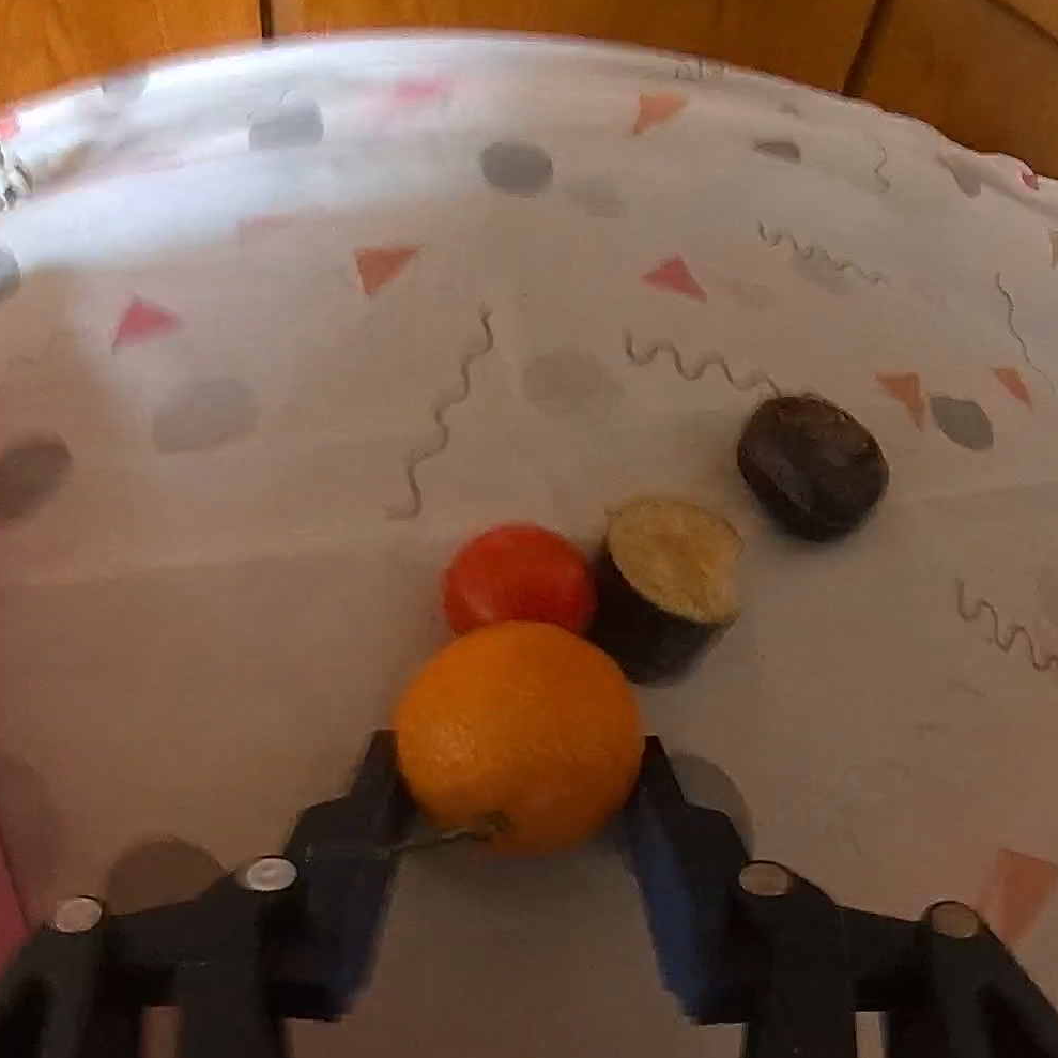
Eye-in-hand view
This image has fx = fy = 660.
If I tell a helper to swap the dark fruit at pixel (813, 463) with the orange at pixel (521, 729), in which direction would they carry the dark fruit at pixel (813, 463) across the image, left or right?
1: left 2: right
1
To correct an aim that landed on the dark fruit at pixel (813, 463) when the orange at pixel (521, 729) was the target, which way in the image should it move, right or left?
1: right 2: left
2
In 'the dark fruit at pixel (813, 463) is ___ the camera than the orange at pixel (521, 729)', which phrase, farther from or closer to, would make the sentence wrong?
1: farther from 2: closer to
2
